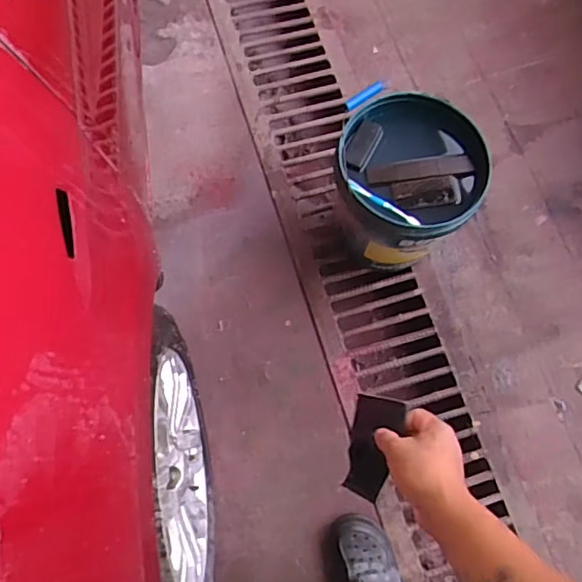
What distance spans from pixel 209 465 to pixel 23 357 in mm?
848

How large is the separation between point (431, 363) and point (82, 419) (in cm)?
103.3

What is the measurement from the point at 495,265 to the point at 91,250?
114.6 centimetres

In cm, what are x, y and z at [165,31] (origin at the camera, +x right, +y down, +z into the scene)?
(-38.3, -78.8, 171.2)

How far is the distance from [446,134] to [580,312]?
24.02 inches

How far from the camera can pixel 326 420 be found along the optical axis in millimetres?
1282

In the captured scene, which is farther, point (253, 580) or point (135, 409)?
point (253, 580)

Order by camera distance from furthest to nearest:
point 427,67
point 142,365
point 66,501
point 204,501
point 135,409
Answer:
point 427,67, point 204,501, point 142,365, point 135,409, point 66,501

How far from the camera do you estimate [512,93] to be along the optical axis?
5.787 feet

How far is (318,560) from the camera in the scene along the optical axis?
1.193 meters

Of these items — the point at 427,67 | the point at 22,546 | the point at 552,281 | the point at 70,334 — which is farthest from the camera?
the point at 427,67

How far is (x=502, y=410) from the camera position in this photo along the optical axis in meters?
1.339

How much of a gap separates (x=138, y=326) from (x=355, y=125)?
71.5cm

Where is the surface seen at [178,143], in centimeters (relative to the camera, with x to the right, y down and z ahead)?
(-31.1, -40.6, 155.0)

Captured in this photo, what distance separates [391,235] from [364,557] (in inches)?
25.97

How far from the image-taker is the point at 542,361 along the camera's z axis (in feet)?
4.617

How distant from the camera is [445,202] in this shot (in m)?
1.203

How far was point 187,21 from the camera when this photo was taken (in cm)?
171.2

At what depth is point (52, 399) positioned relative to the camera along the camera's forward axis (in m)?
0.498

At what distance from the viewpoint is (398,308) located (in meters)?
1.463

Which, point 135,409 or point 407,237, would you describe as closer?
point 135,409

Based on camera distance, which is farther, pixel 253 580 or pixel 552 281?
pixel 552 281

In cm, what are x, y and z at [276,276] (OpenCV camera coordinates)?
(-3.6, -3.6, 141.4)
